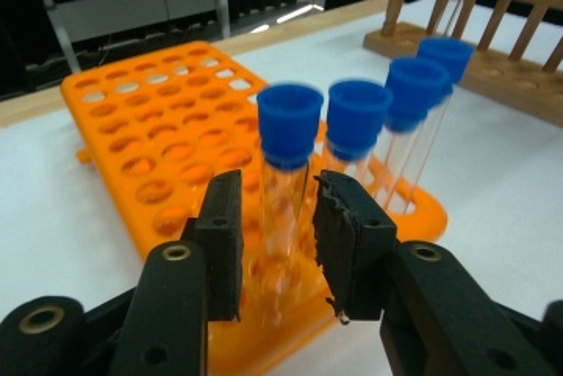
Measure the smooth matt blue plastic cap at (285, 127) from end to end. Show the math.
True size ≈ 1.8 cm
Edge pixels: (279, 168), (292, 85)
Size in pixels = √((292 - 279)² + (168 - 85)²) = 84 px
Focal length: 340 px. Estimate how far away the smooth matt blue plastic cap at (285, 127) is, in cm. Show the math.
Distance from the camera = focal length × true size / size in pixels = 340 × 1.8 / 84 = 7.3 cm
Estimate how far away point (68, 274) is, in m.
0.189
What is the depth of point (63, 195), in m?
0.234
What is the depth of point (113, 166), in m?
0.178
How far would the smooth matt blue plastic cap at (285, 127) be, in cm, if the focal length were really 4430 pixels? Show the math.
Distance from the camera = focal length × true size / size in pixels = 4430 × 1.8 / 84 = 94.9 cm
